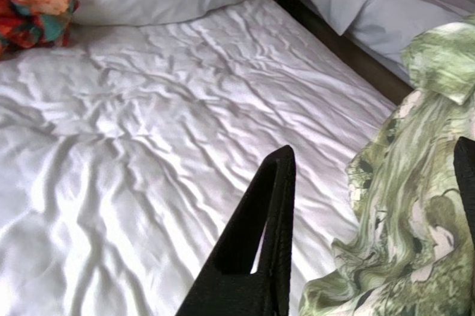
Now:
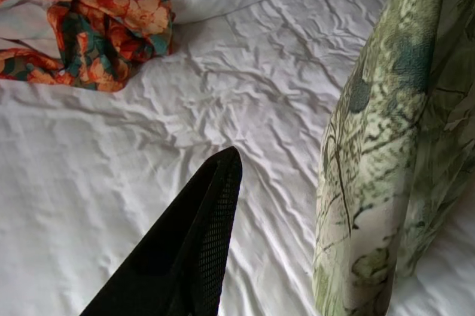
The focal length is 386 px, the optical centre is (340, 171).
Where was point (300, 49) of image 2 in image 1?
[220, 64]
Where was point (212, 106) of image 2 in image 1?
[111, 99]
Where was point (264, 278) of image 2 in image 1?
[162, 282]
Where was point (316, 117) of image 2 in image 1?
[237, 121]
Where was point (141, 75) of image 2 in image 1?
[18, 61]
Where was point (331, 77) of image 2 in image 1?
[254, 90]
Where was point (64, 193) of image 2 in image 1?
out of view
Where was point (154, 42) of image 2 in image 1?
[44, 23]
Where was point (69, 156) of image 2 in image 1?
out of view
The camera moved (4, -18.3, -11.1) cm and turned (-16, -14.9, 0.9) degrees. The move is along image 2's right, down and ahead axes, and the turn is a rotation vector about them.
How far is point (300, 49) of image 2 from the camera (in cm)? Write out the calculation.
Same point in image 1: (220, 64)
Lens distortion: small
Without the rotation = (220, 64) rotated by (16, 14.9, -0.9) degrees = (314, -56)
Shift in y = -56 − 49 = -105 px
Pixels from centre = -56 − 171 = -227 px
Depth = (focal length × move down − pixels from centre × move ahead) / shift = (386 × (-18.3) − (-227) × (-11.1)) / (-105) = (-7063.8 − 2519.7) / (-105) = -9583.5 / (-105) = 91.3 cm
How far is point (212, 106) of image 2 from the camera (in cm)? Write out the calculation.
Same point in image 1: (111, 99)
Lens distortion: small
Without the rotation = (111, 99) rotated by (16, 14.9, -0.9) degrees = (216, -4)
Shift in y = -4 − 106 = -110 px
Pixels from centre = -4 − 171 = -175 px
Depth = (focal length × move down − pixels from centre × move ahead) / shift = (386 × (-18.3) − (-175) × (-11.1)) / (-110) = (-7063.8 − 1942.5) / (-110) = -9006.3 / (-110) = 81.9 cm
